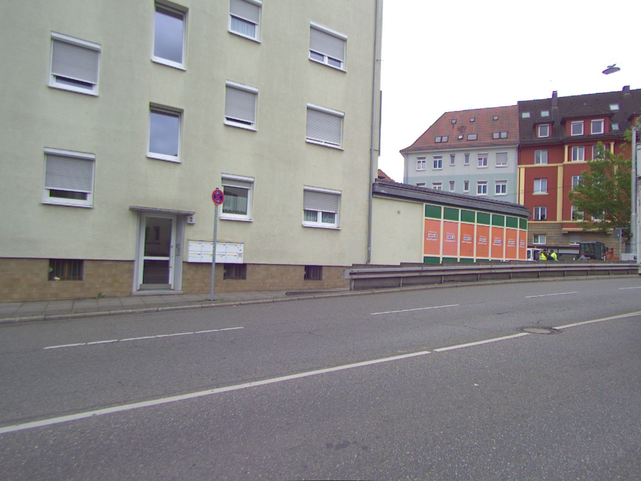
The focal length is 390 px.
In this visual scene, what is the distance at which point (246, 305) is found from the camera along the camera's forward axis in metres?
9.83

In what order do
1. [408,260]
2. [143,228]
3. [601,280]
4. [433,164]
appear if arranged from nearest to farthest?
[408,260] < [143,228] < [601,280] < [433,164]

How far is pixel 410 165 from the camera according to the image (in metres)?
52.8

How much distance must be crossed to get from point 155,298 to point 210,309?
2.18 metres

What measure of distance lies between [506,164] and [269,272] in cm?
4360

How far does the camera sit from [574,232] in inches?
1774

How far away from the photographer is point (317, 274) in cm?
1471

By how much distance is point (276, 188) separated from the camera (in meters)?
13.6

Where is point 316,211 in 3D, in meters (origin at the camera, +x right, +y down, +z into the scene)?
(-0.14, -1.02, 14.69)

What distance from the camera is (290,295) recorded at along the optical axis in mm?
11385

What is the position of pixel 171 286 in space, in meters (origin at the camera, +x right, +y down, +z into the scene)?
(-4.54, 1.34, 12.15)

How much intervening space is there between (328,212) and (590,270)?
610 inches

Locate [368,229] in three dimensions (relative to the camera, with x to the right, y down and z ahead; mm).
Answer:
(1920, -426, 15605)

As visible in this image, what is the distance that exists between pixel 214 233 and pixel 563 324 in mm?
9686

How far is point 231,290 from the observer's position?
39.8 ft

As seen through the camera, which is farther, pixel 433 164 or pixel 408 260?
pixel 433 164

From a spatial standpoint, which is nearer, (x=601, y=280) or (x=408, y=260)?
(x=408, y=260)

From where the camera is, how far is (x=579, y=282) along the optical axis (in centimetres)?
1561

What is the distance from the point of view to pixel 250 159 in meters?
13.1

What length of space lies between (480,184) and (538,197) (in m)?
6.76

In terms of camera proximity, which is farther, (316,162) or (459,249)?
(459,249)

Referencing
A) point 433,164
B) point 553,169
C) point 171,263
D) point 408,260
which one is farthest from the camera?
point 433,164

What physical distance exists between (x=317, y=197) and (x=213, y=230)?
13.2ft
